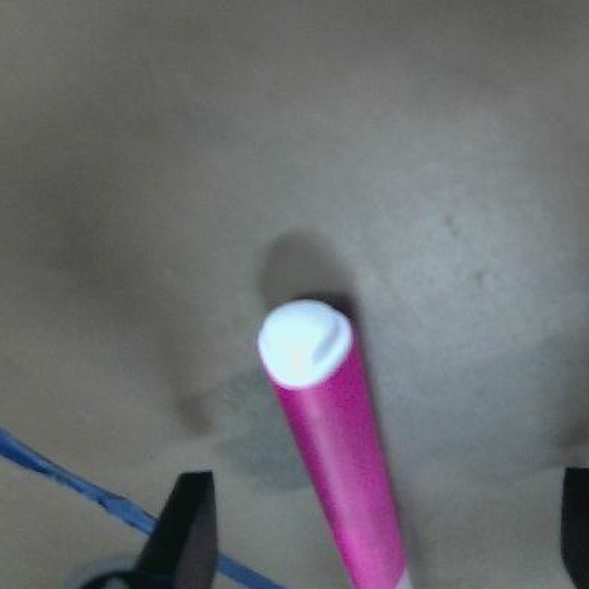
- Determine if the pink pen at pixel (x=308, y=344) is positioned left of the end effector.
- yes
